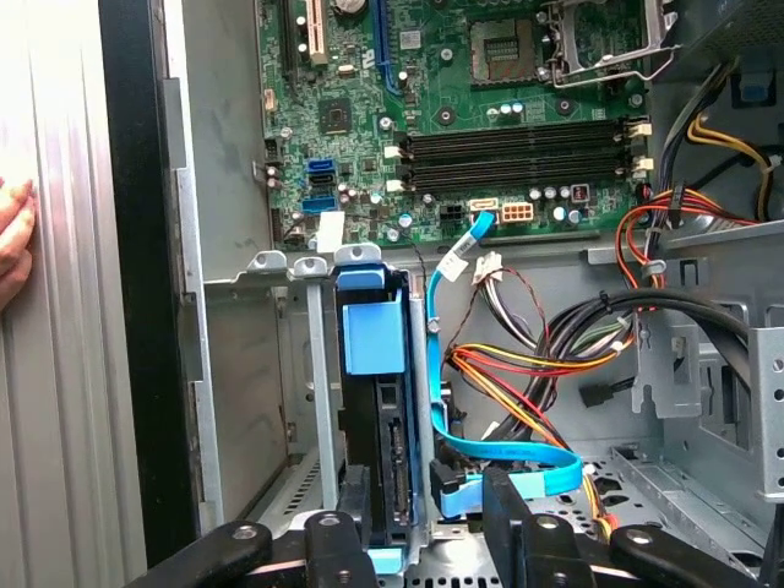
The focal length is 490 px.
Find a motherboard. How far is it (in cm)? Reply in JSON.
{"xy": [418, 115], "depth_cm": 31.2}
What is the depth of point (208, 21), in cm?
25.0
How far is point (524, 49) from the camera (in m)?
0.30
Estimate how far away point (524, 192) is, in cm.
30.6
